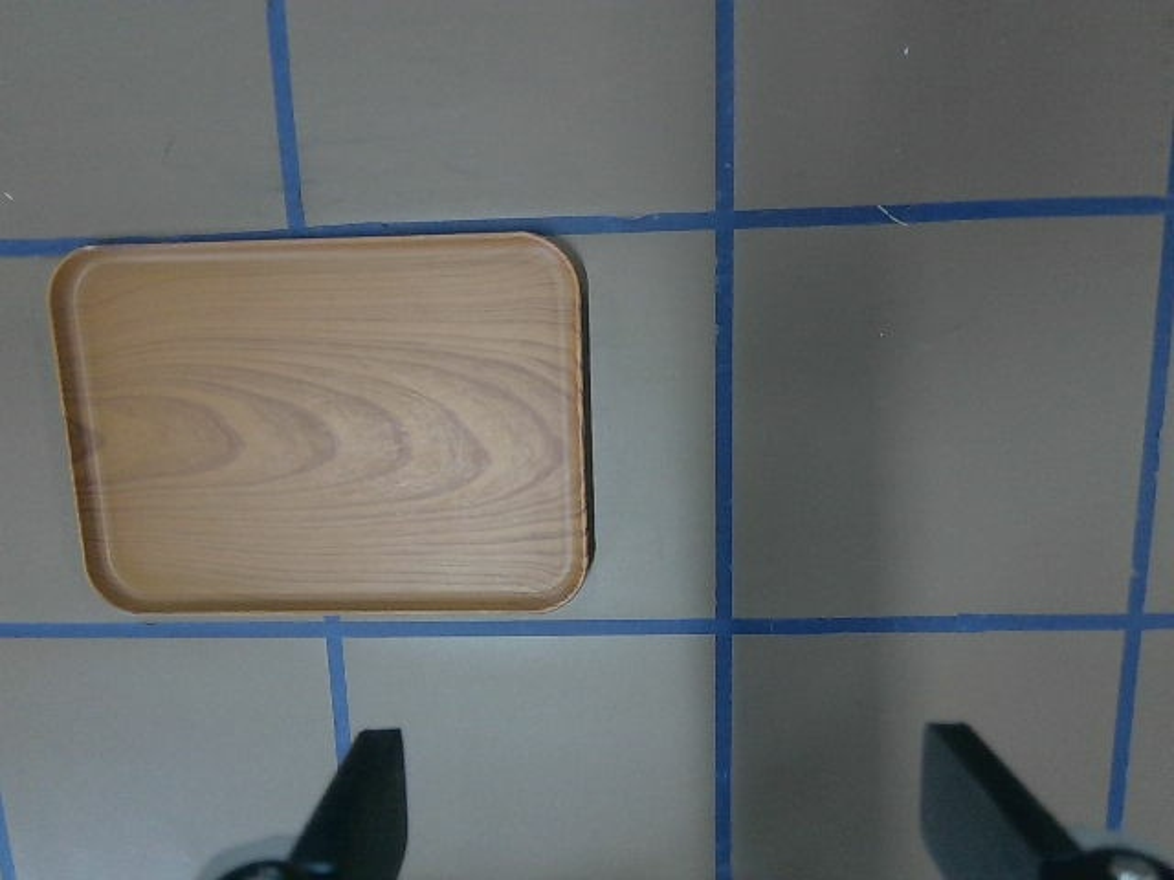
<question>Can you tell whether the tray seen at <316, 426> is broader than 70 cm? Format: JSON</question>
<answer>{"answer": false}</answer>
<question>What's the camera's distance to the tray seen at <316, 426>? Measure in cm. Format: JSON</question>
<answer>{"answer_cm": 50.7}</answer>
